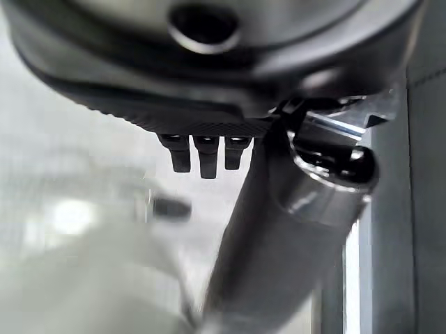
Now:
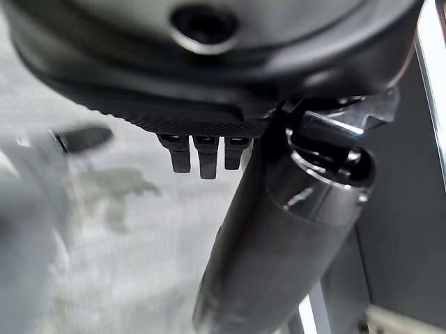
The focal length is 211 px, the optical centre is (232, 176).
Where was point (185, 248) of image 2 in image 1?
hidden
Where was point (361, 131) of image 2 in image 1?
on the gripper
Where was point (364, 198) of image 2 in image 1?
on the gripper
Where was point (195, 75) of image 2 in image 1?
on the gripper
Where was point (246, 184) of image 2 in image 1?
on the gripper
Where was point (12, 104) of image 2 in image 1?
hidden
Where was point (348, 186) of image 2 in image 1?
on the gripper
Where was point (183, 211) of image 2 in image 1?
hidden
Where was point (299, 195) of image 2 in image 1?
moved
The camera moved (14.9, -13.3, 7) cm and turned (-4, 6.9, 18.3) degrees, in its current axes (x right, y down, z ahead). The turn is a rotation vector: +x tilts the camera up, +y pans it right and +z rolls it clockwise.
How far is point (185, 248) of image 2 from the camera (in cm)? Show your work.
In image 1: hidden, so can't triangulate
Depth by eye ≈ 63.1 cm
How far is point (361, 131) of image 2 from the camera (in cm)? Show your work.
In image 1: it moves with the camera, so can't triangulate
Depth by eye ≈ 6.7 cm
